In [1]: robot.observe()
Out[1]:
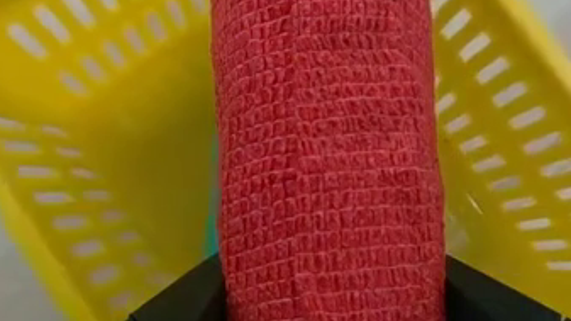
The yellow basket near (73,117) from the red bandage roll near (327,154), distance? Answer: 0.104 m
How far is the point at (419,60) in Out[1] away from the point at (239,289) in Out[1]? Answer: 0.046 m
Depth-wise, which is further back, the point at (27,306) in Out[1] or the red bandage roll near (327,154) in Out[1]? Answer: the point at (27,306) in Out[1]
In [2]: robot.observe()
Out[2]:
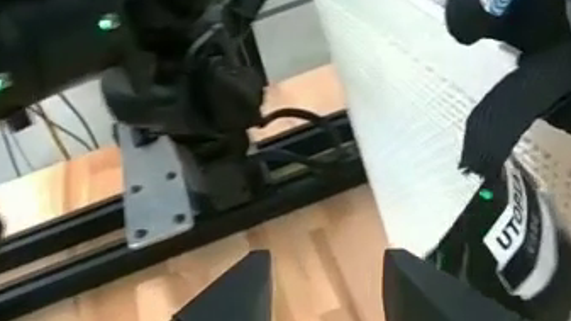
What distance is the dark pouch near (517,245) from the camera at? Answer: 0.137 m
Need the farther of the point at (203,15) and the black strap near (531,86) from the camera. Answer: the point at (203,15)
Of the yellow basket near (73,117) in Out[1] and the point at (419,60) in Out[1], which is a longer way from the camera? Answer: the yellow basket near (73,117) in Out[1]
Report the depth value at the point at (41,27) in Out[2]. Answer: 0.242 m
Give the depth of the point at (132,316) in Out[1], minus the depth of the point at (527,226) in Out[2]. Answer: -0.062 m
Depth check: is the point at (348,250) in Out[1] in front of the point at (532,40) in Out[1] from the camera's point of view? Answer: yes
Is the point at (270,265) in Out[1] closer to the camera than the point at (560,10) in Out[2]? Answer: yes
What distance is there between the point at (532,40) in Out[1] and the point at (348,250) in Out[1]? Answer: 0.070 m
